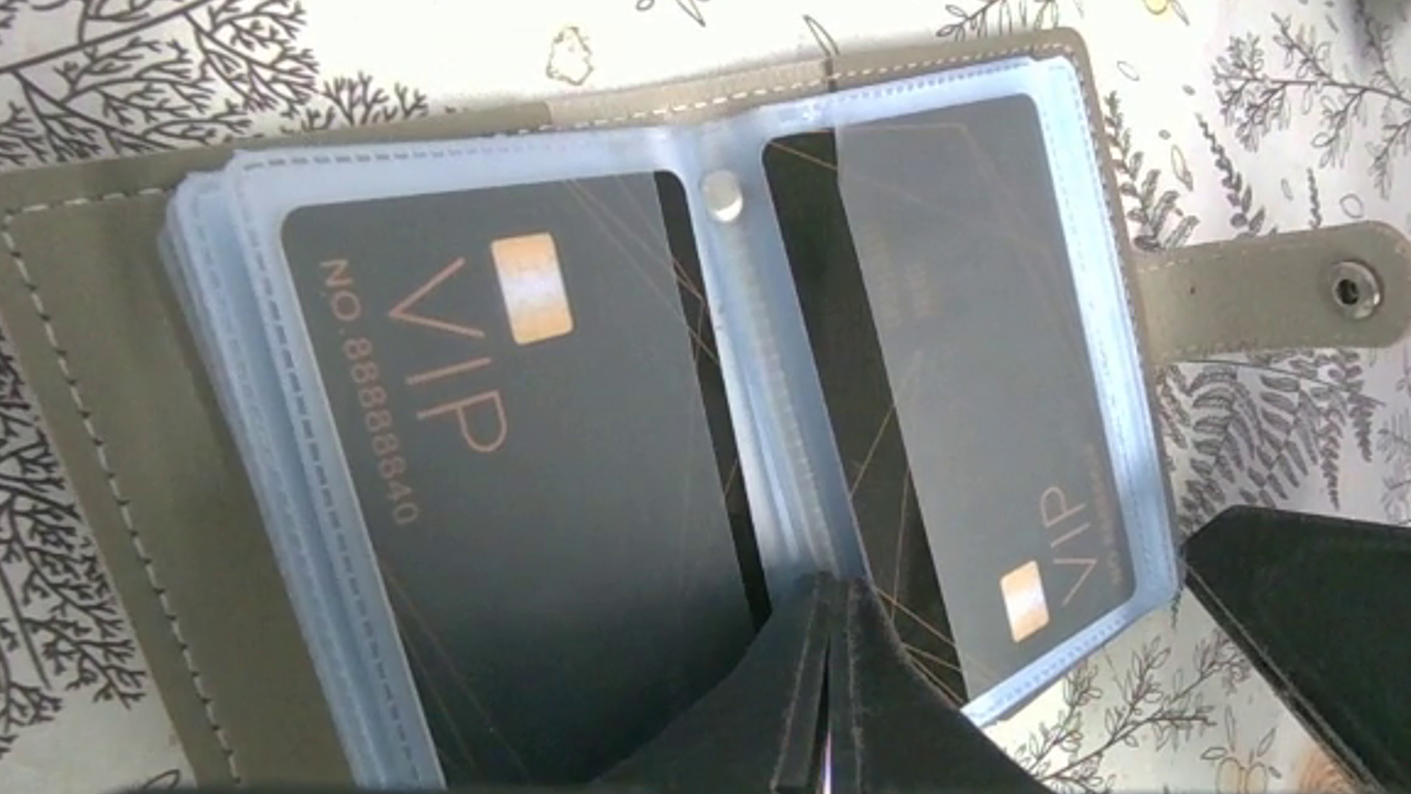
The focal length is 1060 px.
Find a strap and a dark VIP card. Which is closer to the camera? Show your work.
Strap: at (1319, 287), depth ≈ 16.8 cm
Dark VIP card: at (498, 300), depth ≈ 11.0 cm
Comparison: 11.0 < 16.8
Closer: dark VIP card
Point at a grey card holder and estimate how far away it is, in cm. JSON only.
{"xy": [64, 221], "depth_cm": 9.8}
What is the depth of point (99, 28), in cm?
10.2
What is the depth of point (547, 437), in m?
0.114
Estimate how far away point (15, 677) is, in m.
0.098
